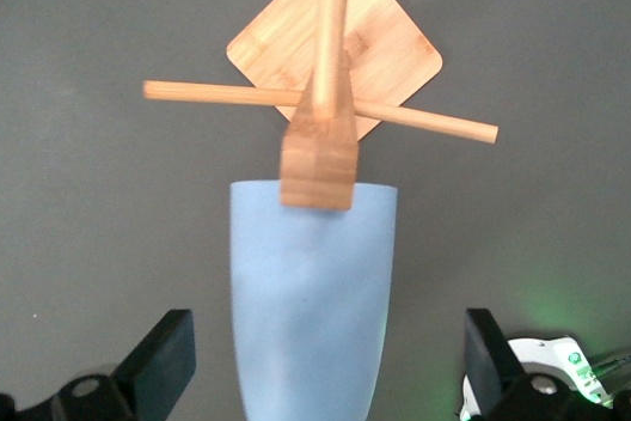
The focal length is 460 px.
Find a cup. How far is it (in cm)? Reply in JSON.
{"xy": [308, 268], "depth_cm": 17.4}
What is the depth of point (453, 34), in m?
0.46
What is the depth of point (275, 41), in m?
0.45
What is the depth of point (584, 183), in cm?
52.0
